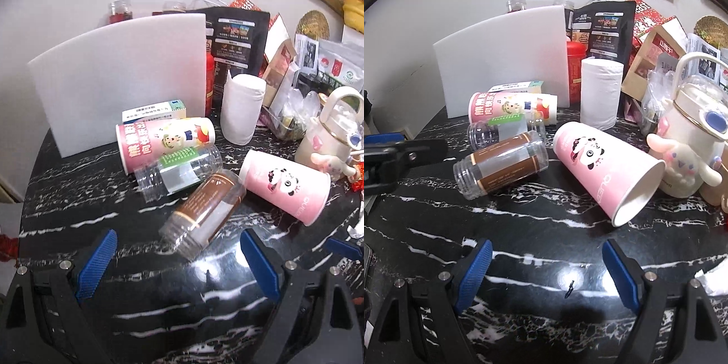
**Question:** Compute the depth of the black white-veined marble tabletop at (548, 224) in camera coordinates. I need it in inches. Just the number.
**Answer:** 8.0

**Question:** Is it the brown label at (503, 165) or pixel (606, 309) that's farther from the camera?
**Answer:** brown label at (503, 165)

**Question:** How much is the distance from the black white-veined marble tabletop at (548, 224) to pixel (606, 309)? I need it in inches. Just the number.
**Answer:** 4.8

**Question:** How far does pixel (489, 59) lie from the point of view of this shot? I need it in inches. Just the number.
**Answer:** 12.2

